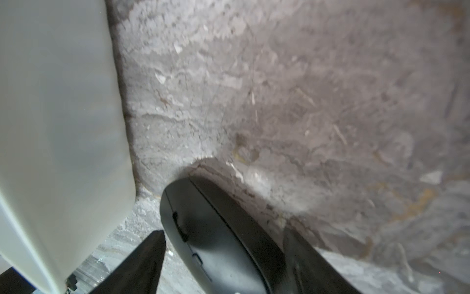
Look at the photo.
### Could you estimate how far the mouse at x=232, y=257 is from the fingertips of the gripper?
1.0 centimeters.

